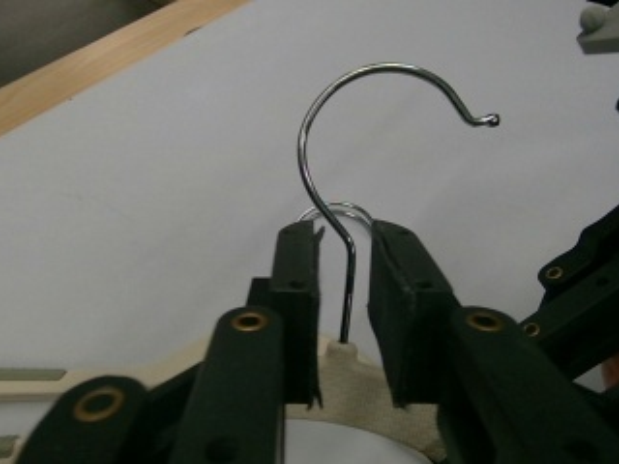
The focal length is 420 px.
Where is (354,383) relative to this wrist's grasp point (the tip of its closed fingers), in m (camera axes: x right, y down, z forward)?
(0.013, 0.060, 0.072)

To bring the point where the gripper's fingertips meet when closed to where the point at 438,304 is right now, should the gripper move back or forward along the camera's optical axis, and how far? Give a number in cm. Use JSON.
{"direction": "back", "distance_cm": 4.0}

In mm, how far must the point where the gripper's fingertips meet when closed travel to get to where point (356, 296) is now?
113

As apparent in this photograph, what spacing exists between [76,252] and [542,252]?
0.27 meters

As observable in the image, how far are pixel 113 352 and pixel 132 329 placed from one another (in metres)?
0.01

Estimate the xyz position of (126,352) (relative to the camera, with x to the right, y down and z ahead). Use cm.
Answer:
(-9.0, 6.0, 20.5)

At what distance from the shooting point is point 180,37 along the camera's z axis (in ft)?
1.33

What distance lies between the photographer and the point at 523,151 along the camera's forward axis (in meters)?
0.28

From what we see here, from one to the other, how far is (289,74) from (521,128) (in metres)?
0.18

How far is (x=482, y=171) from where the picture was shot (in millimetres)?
273

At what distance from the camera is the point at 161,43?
0.40 m

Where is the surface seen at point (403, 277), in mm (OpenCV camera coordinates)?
(18, 9, 81)

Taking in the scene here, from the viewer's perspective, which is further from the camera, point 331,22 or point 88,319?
point 331,22

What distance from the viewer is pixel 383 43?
0.36 m

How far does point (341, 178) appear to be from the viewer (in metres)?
0.27

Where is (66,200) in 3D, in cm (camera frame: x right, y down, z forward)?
(-15.5, -2.0, 26.3)

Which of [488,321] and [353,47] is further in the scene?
[353,47]

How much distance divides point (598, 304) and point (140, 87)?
331 mm

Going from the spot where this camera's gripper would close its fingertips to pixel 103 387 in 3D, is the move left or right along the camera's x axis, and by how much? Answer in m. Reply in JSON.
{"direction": "left", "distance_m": 0.037}

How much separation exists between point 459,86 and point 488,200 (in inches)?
4.49

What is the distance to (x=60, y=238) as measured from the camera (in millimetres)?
246

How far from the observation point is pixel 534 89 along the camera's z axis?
320 millimetres

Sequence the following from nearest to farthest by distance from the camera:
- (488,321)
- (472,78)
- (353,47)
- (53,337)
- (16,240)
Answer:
(488,321) < (53,337) < (16,240) < (472,78) < (353,47)

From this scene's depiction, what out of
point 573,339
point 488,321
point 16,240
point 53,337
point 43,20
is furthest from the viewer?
point 43,20

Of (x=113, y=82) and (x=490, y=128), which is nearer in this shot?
(x=490, y=128)

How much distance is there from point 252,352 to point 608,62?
0.40 meters

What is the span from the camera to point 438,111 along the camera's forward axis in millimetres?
308
